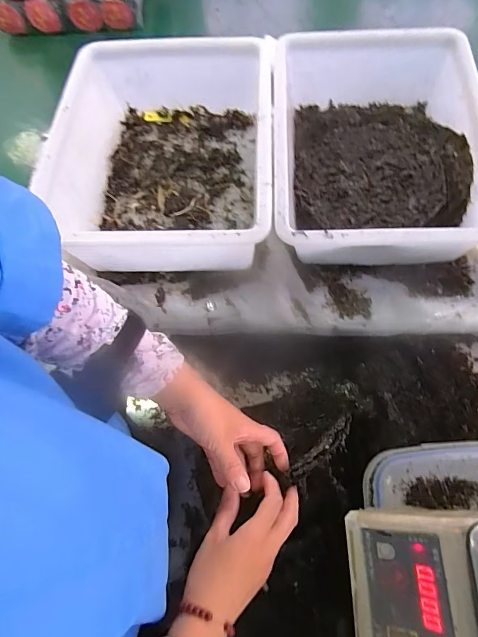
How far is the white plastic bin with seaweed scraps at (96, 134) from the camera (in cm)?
53.8
